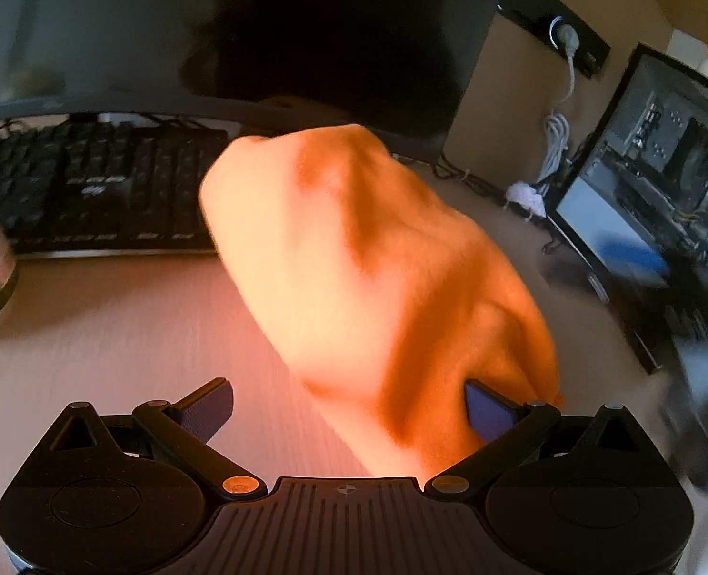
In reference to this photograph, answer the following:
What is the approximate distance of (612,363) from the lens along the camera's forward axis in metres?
0.36

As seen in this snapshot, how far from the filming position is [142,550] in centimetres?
3.6

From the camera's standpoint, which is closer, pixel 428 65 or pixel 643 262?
pixel 428 65

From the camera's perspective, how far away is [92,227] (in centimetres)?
21.3

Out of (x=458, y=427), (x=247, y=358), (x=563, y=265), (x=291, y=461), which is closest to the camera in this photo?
(x=458, y=427)

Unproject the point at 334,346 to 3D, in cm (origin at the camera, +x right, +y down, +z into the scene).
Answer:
(-0.9, 2.7, 16.1)

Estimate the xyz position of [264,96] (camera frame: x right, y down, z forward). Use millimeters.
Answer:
(-67, -147, 236)

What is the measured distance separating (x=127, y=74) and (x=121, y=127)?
93 millimetres

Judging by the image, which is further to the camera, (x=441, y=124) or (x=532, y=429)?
(x=441, y=124)

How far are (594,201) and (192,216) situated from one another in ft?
1.90

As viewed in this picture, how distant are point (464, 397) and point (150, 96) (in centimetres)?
28.5

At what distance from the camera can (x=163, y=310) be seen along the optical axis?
224 millimetres

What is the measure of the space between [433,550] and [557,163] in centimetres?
67.0

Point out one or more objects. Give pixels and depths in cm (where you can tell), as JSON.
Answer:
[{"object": "orange garment", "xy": [373, 286]}, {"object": "black keyboard", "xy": [92, 191], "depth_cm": 22.2}, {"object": "desk", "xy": [121, 324], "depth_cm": 20.4}, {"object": "dark monitor", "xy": [297, 43], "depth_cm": 21.4}]

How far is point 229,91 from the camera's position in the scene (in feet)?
0.74

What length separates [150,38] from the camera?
6.88 inches

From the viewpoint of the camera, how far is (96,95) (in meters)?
0.19

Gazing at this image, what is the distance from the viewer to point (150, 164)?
256 millimetres
